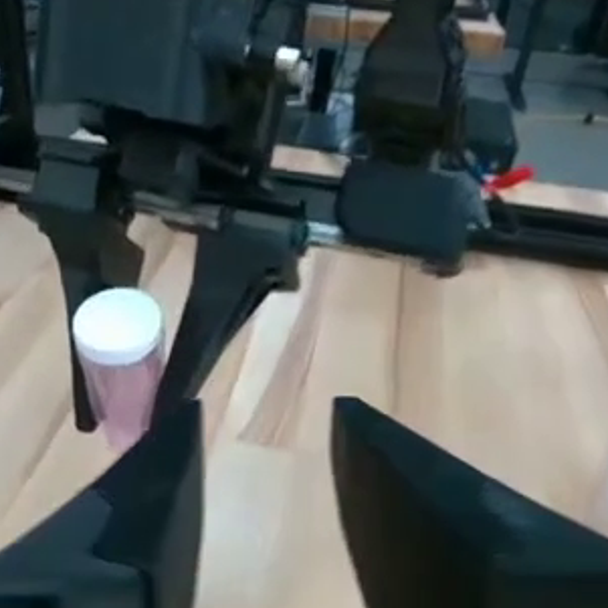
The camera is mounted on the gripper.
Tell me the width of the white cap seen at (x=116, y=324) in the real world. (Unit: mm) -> 27 millimeters
